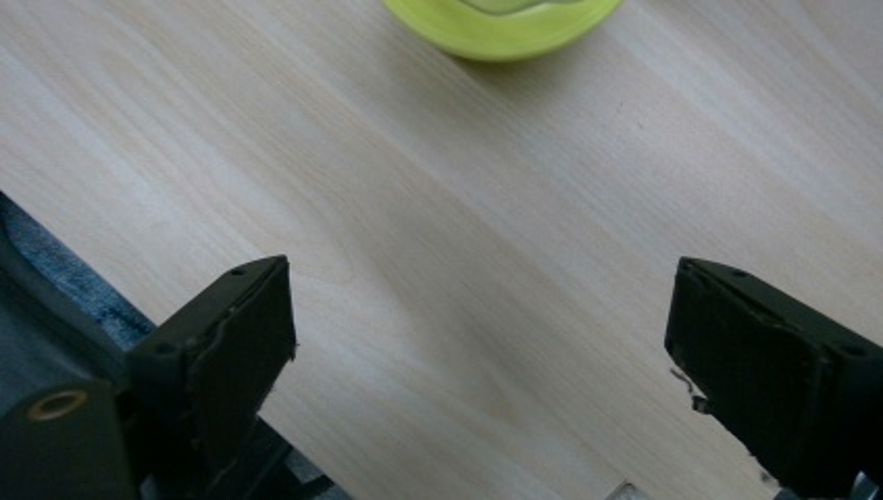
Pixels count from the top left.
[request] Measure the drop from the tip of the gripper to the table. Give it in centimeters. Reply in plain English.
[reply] I'd estimate 5.2 cm.
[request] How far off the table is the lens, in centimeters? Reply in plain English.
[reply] It's 16.4 cm up.
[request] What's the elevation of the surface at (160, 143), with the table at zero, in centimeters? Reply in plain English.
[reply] It's 0.0 cm up.
